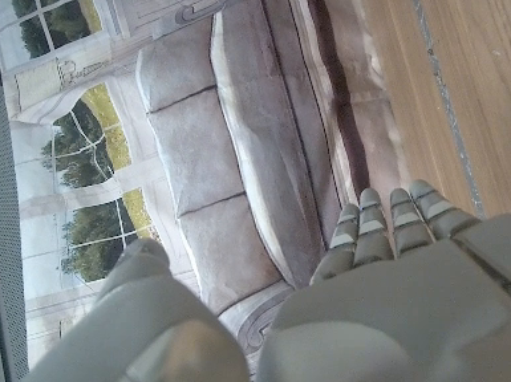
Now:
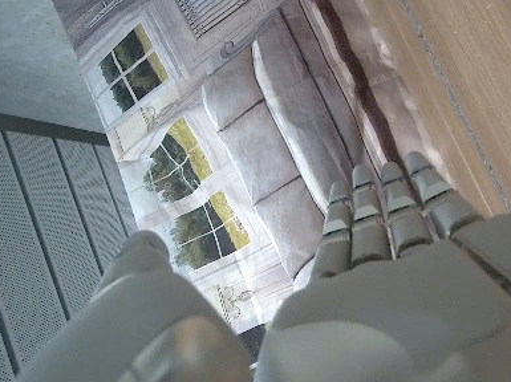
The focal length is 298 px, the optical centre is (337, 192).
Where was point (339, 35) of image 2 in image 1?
[324, 32]
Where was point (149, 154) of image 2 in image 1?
[53, 120]
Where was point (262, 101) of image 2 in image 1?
[212, 88]
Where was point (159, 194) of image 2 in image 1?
[60, 174]
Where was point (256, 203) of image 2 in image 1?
[182, 215]
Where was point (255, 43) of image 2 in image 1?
[219, 14]
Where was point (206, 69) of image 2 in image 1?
[153, 32]
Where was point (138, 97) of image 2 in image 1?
[56, 44]
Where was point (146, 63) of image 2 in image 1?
[75, 4]
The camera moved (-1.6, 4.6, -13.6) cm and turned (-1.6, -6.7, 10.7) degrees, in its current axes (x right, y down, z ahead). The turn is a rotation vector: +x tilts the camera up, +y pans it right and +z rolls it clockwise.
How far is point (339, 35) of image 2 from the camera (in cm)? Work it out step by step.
Same point in image 1: (324, 32)
Lens distortion: small, but non-square pixels can throw off triangulation
Depth ≈ 70.6 cm
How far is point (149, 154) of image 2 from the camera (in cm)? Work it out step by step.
Same point in image 1: (53, 120)
Lens distortion: small, but non-square pixels can throw off triangulation
Depth ≈ 82.7 cm
